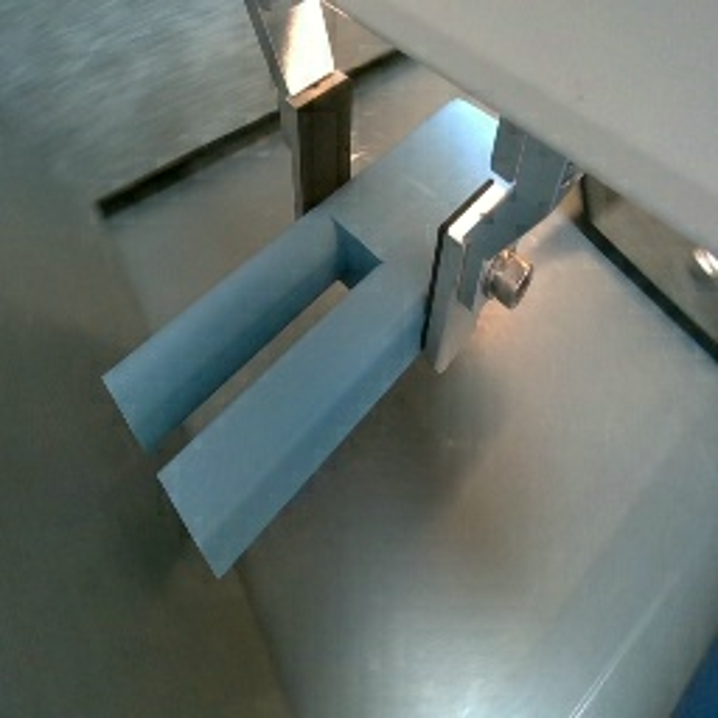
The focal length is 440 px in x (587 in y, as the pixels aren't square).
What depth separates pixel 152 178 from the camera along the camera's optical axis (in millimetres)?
232

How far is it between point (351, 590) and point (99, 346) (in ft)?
0.376

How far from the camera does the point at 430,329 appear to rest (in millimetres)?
122

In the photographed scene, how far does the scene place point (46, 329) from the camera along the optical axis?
150 millimetres

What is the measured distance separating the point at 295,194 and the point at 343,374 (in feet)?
0.201

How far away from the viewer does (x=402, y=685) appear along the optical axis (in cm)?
14.0

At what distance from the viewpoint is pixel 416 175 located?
0.150 meters

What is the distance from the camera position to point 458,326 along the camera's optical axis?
0.399ft

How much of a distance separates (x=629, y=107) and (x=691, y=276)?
0.658ft

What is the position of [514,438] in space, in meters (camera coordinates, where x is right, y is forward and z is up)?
(0.066, 0.177, -0.023)

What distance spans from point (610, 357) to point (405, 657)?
0.133 meters

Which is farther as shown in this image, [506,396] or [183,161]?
[183,161]

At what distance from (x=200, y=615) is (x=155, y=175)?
17.8 cm

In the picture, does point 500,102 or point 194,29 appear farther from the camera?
point 194,29

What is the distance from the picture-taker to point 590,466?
0.564 ft

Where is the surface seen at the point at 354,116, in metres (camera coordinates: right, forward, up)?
(0.002, 0.268, 0.113)

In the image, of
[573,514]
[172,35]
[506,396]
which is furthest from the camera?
[172,35]

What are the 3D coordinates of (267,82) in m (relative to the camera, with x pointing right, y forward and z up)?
(-0.047, 0.249, 0.120)

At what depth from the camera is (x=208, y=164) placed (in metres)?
0.247

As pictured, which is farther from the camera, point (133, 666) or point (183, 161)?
point (183, 161)

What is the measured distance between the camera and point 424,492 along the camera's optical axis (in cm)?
16.8

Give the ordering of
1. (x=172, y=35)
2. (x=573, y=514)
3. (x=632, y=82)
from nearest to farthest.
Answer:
(x=632, y=82) < (x=573, y=514) < (x=172, y=35)

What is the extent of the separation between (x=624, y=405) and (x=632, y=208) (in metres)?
0.089
